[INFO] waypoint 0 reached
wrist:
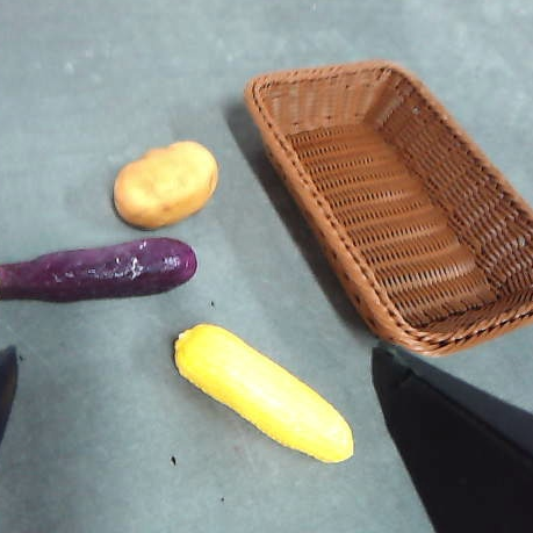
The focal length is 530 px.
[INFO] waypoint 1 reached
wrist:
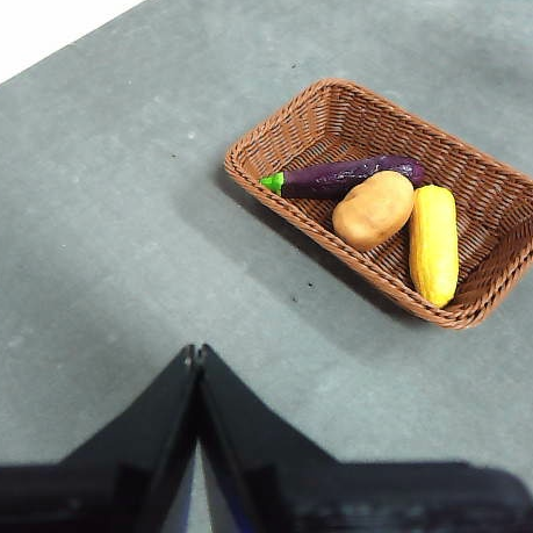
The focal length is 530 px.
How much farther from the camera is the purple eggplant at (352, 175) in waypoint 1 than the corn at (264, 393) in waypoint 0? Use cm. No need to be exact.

21 centimetres

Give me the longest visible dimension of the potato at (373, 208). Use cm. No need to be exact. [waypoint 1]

9 centimetres

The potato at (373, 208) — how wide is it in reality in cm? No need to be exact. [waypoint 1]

6 centimetres

